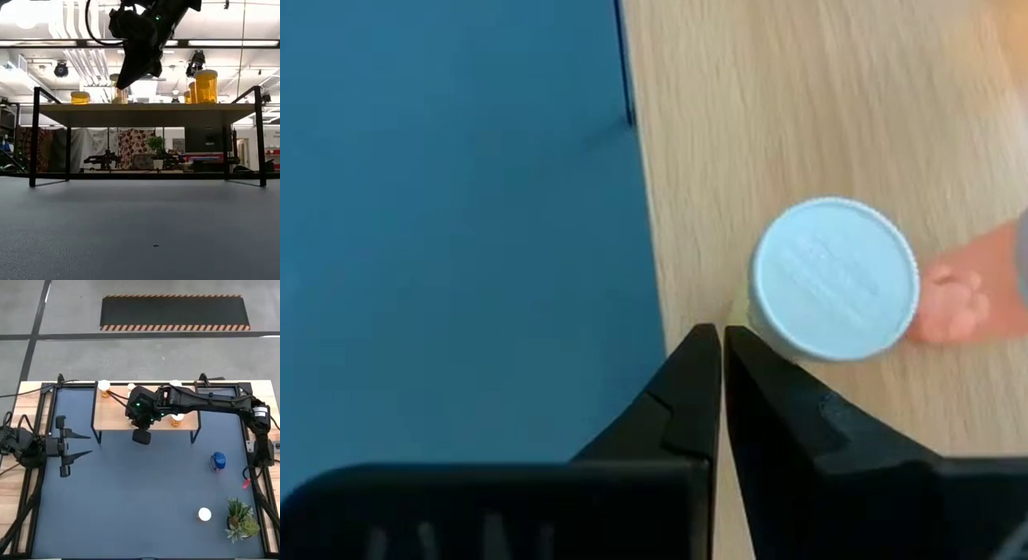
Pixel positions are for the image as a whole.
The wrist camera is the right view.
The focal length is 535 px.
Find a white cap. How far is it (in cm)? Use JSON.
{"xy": [835, 278], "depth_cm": 8.5}
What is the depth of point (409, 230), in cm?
29.9
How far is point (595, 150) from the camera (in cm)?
31.2
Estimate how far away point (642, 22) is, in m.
0.166
